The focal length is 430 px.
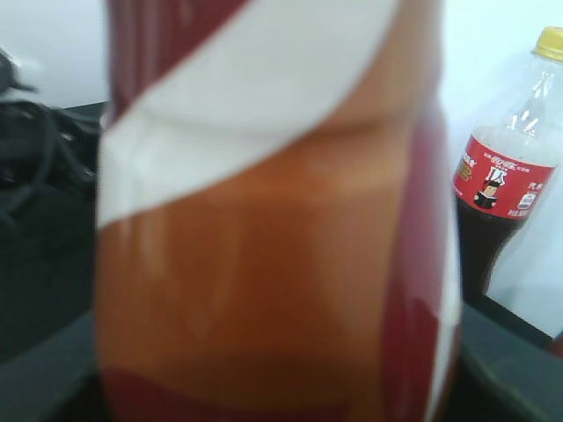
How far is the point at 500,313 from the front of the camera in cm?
34.6

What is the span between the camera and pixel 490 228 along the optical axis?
30.7 cm

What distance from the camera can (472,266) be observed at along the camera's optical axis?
0.34 meters

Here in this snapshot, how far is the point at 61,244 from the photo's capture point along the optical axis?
13.57 inches

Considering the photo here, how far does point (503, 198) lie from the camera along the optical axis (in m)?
0.30

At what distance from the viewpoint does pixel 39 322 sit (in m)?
0.29

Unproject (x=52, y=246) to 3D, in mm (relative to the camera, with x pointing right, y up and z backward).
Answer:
(-182, -41, -342)

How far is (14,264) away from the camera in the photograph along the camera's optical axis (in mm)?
325

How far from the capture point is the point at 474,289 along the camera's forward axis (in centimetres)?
34.7

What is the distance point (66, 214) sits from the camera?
375mm
